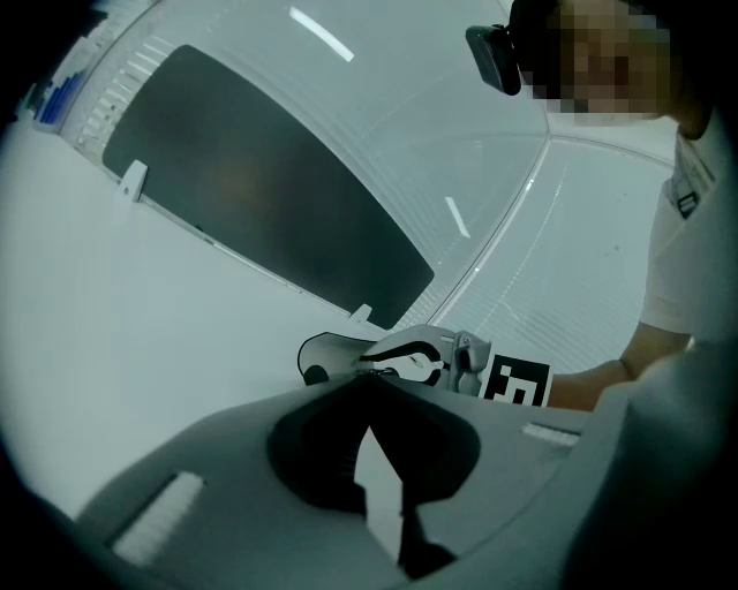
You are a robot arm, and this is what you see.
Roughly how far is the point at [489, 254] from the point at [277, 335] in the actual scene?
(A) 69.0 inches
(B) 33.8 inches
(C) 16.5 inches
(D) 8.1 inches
(B)
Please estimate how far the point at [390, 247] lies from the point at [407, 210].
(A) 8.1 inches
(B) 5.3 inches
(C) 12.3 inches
(B)
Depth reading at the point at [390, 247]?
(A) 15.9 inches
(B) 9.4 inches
(A)
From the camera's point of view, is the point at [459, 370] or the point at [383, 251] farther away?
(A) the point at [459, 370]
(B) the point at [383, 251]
(B)
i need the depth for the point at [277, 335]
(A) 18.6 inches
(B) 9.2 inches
(B)
